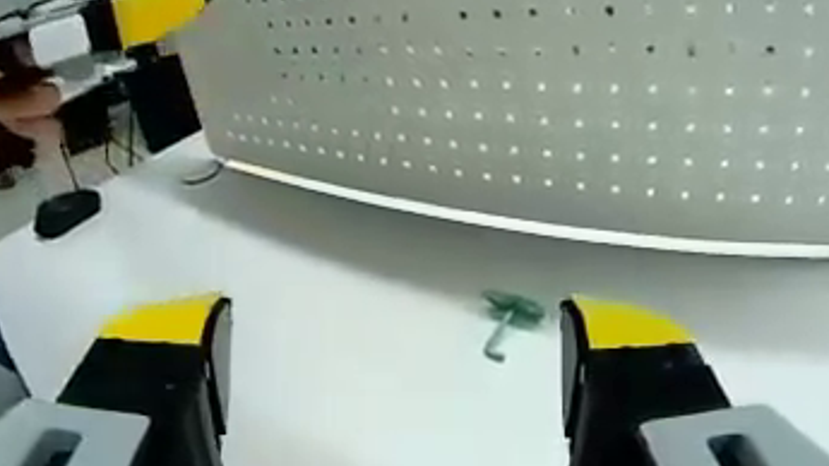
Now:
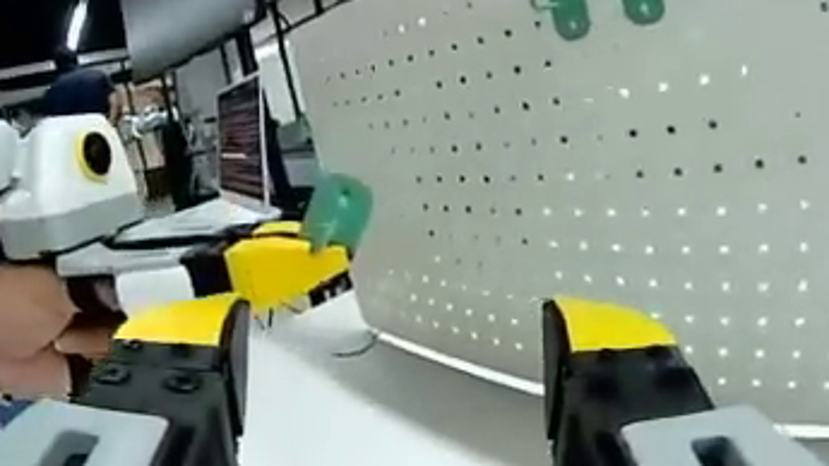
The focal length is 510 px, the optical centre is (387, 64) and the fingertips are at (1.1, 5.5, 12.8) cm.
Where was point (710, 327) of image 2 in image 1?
[535, 158]
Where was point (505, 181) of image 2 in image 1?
[335, 9]
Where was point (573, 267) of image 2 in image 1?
[405, 99]
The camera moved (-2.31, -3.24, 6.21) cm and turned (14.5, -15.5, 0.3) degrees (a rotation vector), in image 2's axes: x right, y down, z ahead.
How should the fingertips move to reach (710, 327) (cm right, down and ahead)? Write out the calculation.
Match in image 1: (535, 158)
Lens distortion: too large to triangulate
Estimated depth ≈ 24.4 cm
Right of the camera ≈ 20.5 cm
Down from the camera ≈ 16.8 cm
Offset = (right, down, depth) - fingertips = (20.5, 16.8, 24.4) - (1.1, 5.5, 12.8) = (19.4, 11.3, 11.6) cm
Between the fingers? no
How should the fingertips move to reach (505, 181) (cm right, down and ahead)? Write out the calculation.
Match in image 1: (335, 9)
Lens distortion: too large to triangulate
Estimated depth ≈ 36.2 cm
Right of the camera ≈ 8.7 cm
Down from the camera ≈ 8.6 cm
Offset = (right, down, depth) - fingertips = (8.7, 8.6, 36.2) - (1.1, 5.5, 12.8) = (7.6, 3.1, 23.4) cm
Between the fingers? no
